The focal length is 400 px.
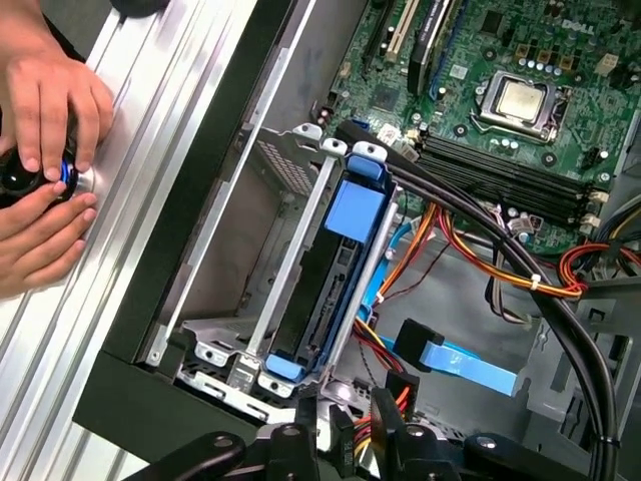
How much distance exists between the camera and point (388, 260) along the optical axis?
0.901 ft

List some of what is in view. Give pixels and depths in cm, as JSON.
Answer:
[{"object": "disk", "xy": [340, 263], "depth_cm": 20.1}, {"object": "metal drive cage", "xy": [232, 302], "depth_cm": 31.9}]

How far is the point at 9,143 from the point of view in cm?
35.8

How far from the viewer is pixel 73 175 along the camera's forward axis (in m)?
0.378

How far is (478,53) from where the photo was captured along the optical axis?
347mm

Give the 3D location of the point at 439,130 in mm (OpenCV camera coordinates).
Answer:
(102, -99, 342)

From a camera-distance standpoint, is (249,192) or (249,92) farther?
(249,192)

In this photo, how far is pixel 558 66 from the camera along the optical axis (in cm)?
33.5

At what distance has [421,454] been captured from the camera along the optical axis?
9.3 centimetres

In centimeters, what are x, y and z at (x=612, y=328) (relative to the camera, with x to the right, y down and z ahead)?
(18.1, 5.1, 24.3)

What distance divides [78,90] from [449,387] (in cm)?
42.0

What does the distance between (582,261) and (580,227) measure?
29 mm

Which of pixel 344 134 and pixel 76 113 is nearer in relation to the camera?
pixel 344 134

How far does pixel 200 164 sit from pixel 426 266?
0.221 m

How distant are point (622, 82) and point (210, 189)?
35.0 cm

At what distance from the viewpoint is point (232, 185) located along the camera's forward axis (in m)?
0.197

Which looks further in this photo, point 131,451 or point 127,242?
point 127,242

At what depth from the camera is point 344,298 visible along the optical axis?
20.1 cm
